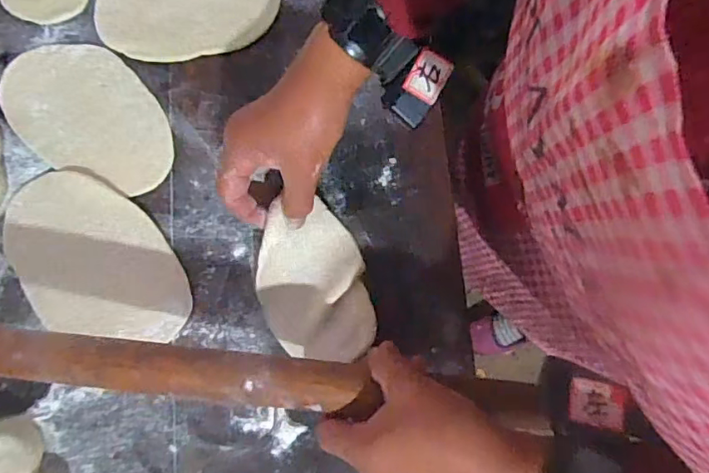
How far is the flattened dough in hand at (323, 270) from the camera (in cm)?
40.6
